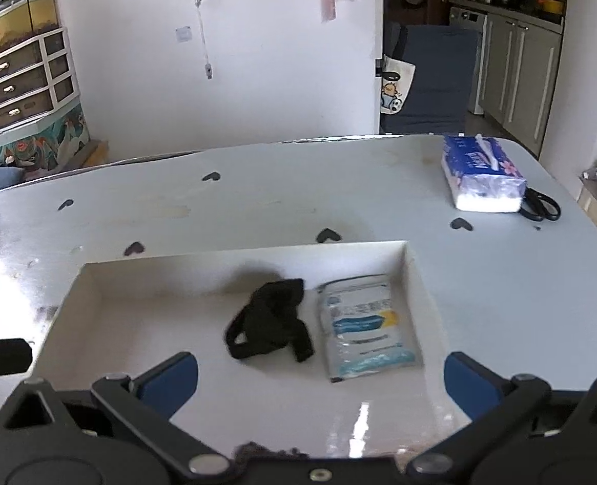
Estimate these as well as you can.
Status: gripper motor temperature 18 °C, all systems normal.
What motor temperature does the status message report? 18 °C
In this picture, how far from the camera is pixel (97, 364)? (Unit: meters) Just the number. 0.302
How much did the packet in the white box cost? Can't tell from the photo.
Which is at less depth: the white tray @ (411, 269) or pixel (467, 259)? white tray @ (411, 269)
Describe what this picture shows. A gripper with blue pads is held over a white open box containing a black fabric item and a sealed packet, on a pale table with a pack of tissues and black-handled scissors in a home.
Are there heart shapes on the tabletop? Yes, dark hearts.
